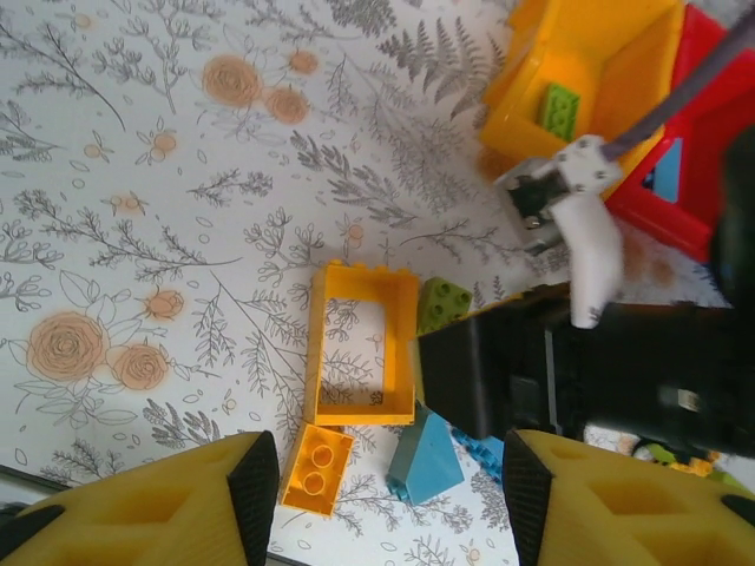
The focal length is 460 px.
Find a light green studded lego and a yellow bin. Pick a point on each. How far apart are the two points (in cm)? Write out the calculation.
Light green studded lego: at (559, 106), depth ~ 40.3 cm
Yellow bin: at (609, 50), depth ~ 42.8 cm
Offset in the image plane ~ 8.6 cm
Depth offset = 42.8 - 40.3 = 2.5 cm
Straight-line distance = sqrt(offset in the image plane**2 + depth offset**2) = sqrt(8.6**2 + 2.5**2) = 9.0 cm
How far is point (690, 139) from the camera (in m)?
0.46
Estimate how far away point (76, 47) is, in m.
0.29
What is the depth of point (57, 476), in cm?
24.9
